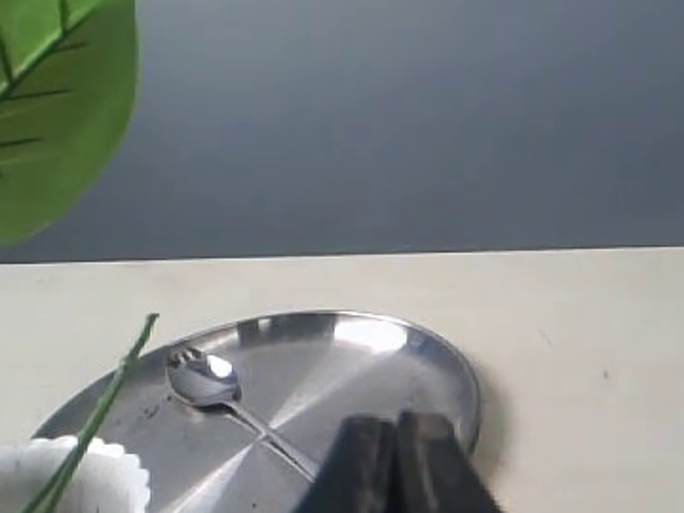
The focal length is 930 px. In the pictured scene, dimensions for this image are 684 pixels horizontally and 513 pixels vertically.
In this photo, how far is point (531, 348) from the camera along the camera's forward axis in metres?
0.58

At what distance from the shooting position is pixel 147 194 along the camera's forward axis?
1133 mm

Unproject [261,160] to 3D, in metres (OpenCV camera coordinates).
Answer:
(-0.091, -0.109, 1.063)

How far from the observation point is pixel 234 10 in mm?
994

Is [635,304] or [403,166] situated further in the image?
[403,166]

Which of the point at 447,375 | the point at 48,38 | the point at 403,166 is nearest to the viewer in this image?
the point at 48,38

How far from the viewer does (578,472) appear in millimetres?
464

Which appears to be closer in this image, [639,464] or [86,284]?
[639,464]

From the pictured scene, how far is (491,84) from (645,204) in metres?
0.20

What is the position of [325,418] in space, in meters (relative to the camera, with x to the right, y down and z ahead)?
(-0.009, 0.093, 0.543)

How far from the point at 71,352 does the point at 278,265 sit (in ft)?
0.58

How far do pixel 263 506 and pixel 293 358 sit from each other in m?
0.15

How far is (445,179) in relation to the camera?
0.99 meters

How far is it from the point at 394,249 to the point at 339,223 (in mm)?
70

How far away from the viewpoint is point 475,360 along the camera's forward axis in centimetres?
58.3

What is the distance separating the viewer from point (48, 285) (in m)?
0.82

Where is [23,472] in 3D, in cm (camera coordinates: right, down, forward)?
(-13.4, 9.1, 41.1)

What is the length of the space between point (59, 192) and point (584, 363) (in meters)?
0.36

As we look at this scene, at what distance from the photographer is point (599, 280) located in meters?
0.65

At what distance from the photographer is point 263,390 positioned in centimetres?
58.4

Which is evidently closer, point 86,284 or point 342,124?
point 86,284

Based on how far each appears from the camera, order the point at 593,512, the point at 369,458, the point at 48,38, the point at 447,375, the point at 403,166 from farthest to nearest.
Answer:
the point at 403,166 → the point at 447,375 → the point at 593,512 → the point at 48,38 → the point at 369,458

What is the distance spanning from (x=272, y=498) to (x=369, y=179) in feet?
1.91
